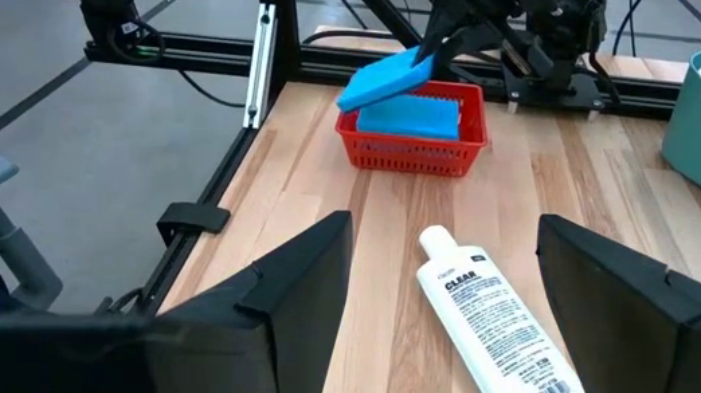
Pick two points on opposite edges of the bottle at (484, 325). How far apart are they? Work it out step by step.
Actual size ~ 6.3 cm
Endpoints: (456, 347), (521, 299)
Size in the image = sqrt((521 - 456)**2 + (347 - 299)**2) = 81 px
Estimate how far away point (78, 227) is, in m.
1.433
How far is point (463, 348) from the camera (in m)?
0.310
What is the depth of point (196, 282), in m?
0.361
